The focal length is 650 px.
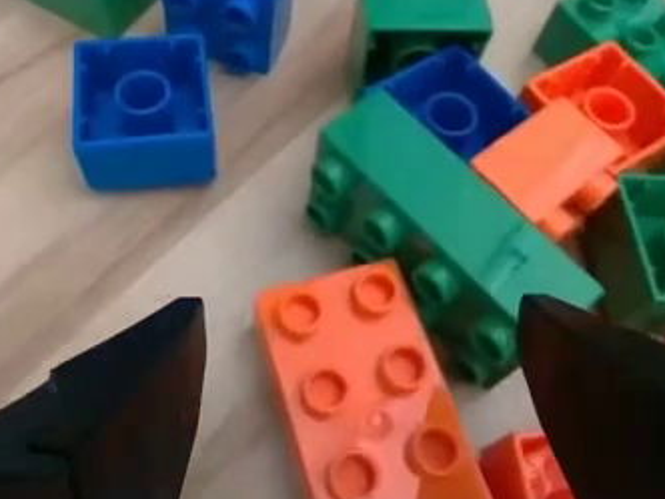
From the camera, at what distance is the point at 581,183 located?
0.14m

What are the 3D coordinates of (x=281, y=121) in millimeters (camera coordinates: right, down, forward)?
(-14, -35, 175)

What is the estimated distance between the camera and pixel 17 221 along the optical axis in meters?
0.15

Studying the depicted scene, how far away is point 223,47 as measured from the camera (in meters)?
0.17

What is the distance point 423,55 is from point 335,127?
41mm

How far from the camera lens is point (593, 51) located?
0.17 metres

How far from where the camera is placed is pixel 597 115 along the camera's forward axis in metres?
0.17

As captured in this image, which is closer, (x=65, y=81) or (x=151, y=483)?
(x=151, y=483)

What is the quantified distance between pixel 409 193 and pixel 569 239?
0.175 ft

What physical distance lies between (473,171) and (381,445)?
0.194 feet

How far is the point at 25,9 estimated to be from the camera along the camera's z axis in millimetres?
182

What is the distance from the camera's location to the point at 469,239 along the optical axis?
0.13 m

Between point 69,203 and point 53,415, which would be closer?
point 53,415

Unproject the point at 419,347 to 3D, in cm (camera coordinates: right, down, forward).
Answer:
(1.7, 1.9, 12.8)

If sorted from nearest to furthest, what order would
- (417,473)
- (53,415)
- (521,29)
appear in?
(53,415) < (417,473) < (521,29)

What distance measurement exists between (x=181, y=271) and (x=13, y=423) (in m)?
0.09

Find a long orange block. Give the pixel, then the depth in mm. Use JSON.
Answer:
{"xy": [371, 409], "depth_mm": 124}

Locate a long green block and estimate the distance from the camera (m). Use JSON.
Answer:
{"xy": [447, 249], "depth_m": 0.131}

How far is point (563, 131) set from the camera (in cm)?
14.7
